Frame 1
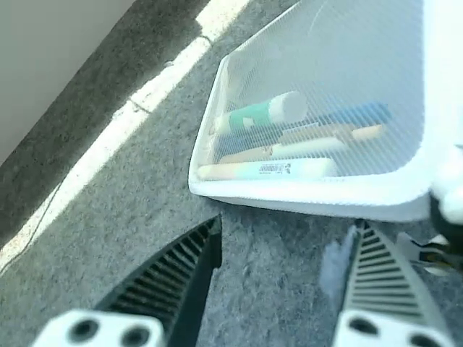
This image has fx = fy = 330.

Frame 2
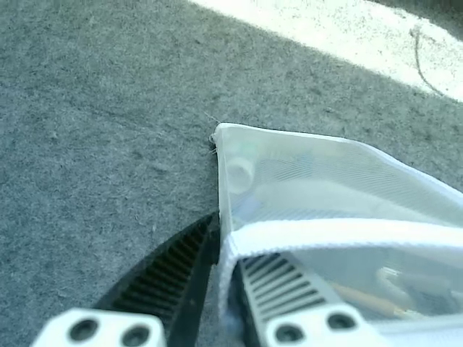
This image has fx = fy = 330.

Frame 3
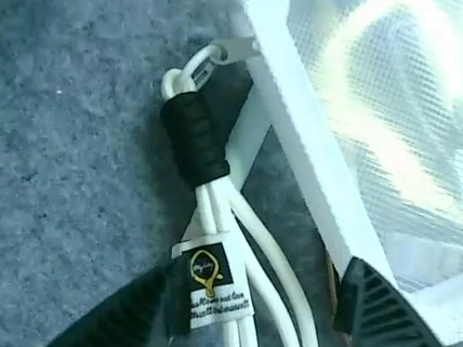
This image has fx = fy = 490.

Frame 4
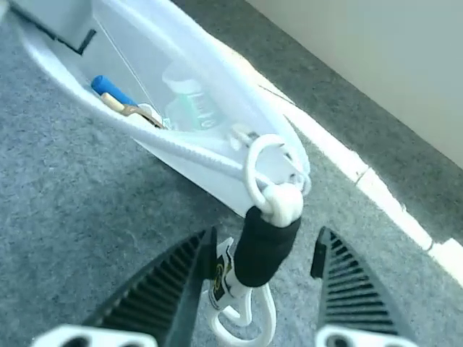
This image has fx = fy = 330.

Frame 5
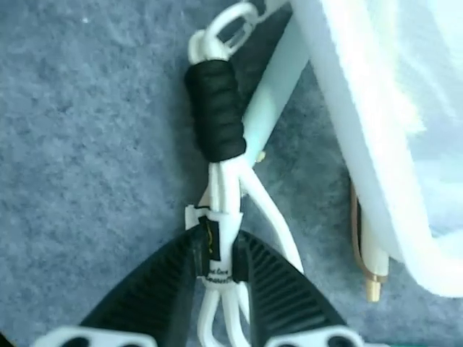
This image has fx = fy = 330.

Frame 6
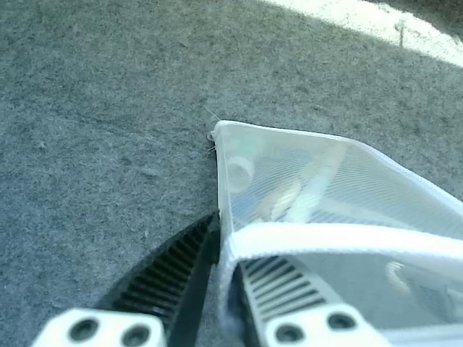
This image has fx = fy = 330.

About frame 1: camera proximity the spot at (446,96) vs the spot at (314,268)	the spot at (446,96)
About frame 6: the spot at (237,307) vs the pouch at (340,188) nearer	the spot at (237,307)
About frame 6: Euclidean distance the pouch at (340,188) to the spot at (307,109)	3 in
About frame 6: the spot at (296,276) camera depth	4 in
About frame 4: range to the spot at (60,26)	4 in
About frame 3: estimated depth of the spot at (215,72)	7 in
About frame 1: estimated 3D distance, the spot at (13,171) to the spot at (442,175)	18 in
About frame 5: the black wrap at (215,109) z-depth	4 in
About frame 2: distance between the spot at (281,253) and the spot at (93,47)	11 in
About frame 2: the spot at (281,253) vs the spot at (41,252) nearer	the spot at (281,253)
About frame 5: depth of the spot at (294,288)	4 in
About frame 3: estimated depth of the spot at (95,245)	7 in
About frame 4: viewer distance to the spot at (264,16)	20 in
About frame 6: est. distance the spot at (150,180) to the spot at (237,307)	8 in
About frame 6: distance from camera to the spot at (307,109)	12 in
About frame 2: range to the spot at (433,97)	12 in
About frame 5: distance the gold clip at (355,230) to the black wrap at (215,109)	3 in
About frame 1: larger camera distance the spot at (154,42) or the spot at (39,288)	the spot at (154,42)
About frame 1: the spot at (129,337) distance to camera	3 in
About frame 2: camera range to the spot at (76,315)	3 in
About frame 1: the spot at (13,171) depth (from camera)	15 in
